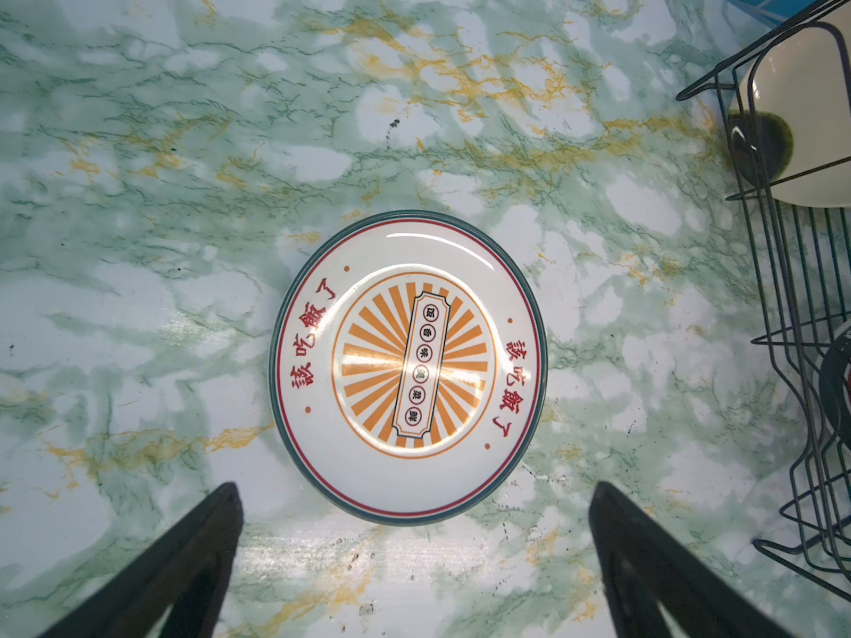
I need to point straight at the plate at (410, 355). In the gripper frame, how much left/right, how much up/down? Right by 0.2 centimetres and down by 4.7 centimetres.
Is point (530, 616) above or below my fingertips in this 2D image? Below.
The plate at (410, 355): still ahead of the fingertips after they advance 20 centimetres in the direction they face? No.
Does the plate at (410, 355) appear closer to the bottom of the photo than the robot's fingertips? No.
